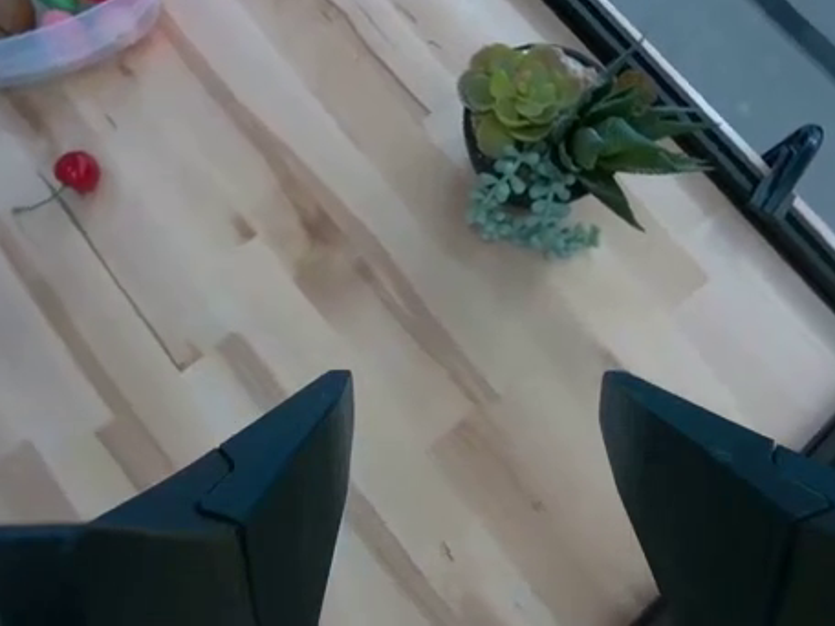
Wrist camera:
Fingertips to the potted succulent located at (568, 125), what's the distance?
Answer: about 24.9 cm
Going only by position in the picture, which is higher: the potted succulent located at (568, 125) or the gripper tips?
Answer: the potted succulent located at (568, 125)
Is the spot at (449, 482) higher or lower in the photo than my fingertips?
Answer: lower
